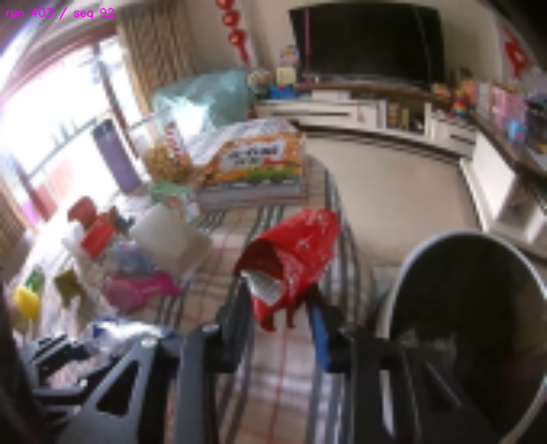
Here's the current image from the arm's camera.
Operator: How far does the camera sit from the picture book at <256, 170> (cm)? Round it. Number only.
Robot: 27
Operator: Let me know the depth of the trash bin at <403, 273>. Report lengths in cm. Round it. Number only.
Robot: 13
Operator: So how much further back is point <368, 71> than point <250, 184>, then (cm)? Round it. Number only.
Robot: 87
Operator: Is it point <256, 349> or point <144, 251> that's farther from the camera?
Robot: point <144, 251>
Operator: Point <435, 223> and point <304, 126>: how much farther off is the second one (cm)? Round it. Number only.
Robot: 83
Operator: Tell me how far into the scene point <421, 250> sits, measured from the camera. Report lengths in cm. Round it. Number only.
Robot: 14
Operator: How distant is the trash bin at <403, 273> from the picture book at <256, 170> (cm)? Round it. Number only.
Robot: 22
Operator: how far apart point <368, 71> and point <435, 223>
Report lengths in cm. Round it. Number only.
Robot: 123
